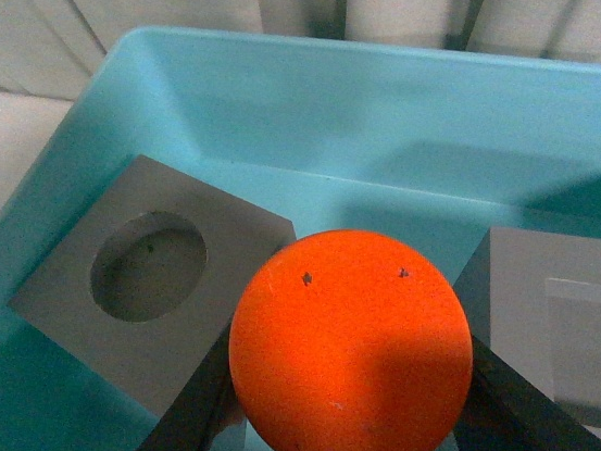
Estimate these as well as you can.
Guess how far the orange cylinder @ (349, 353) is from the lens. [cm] 7.6 centimeters
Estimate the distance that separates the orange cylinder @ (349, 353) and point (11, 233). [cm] 16.8 centimeters
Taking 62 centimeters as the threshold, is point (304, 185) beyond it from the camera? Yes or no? No
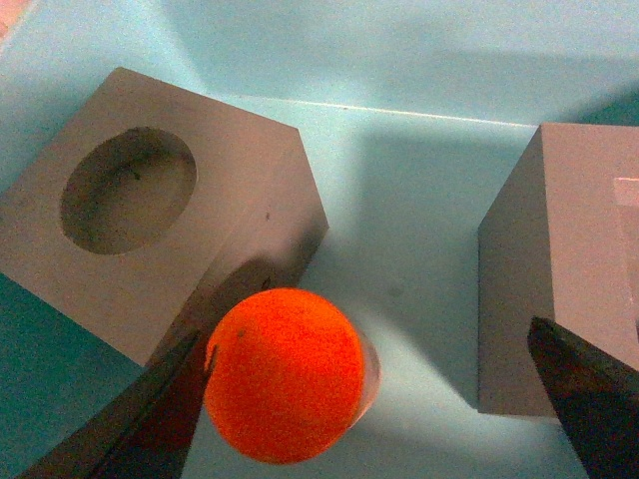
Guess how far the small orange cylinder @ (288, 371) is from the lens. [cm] 11.1 centimeters
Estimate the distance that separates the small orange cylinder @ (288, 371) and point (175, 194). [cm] 7.9 centimeters
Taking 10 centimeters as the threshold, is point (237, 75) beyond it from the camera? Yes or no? Yes
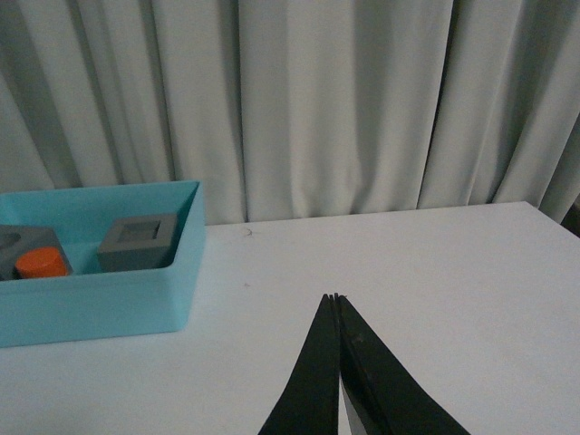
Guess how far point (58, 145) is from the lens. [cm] 57.5 centimeters
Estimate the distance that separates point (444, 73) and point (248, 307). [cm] 46.8 centimeters
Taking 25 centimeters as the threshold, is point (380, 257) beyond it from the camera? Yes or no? Yes
